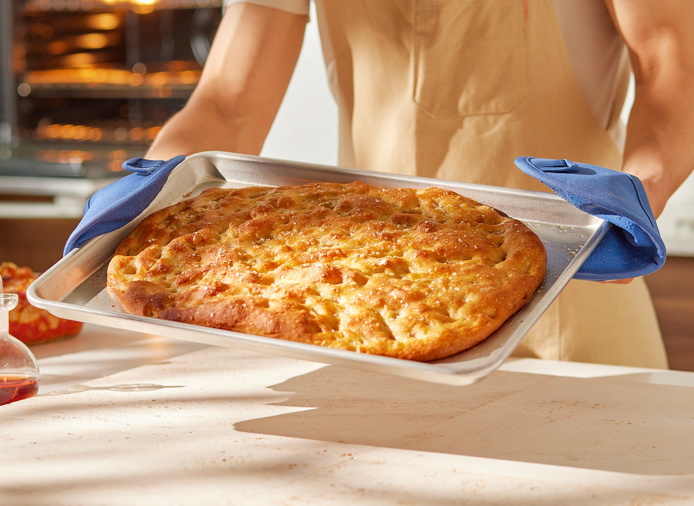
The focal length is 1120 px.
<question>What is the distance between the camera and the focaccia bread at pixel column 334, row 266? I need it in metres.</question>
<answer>Approx. 0.892 m</answer>
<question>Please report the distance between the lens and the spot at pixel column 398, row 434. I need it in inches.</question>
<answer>Approx. 34.2 in</answer>
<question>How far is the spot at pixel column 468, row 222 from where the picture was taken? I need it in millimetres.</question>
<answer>Approx. 951 mm</answer>
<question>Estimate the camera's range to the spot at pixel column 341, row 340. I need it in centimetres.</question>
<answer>Approx. 81.1 cm</answer>
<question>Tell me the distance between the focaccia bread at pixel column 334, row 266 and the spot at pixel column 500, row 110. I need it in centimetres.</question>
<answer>Approx. 49.0 cm</answer>
